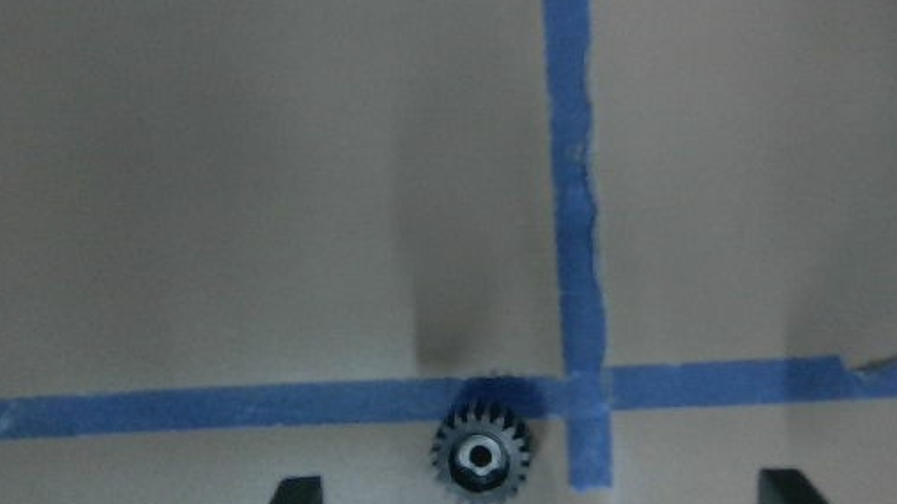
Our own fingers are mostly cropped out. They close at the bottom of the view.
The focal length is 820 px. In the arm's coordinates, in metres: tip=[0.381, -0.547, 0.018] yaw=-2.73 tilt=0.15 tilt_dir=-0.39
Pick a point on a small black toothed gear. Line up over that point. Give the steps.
Small black toothed gear: at (483, 453)
Spot straight below the gripper: (540, 460)
Offset right in the image ≈ -0.013 m
Offset up in the image ≈ 0.003 m
Image right, in the arm's axes = (cos(yaw), sin(yaw)) = (cos(-2.73), sin(-2.73)) = (-0.916, -0.400)
Image up, in the arm's axes = (-sin(yaw), cos(yaw)) = (0.400, -0.916)
Move = offset right × image right + offset up × image up = -0.013 × (-0.916, -0.400) + 0.003 × (0.400, -0.916) = (0.013, 0.002) m
Goal = tip + move = (0.381, -0.547) + (0.013, 0.002) = (0.394, -0.545) m
Length of the move = √(0.013² + 0.002²) = 0.013 m
Lined up already (within 0.02 m)? 0.013 < 0.02, so yes
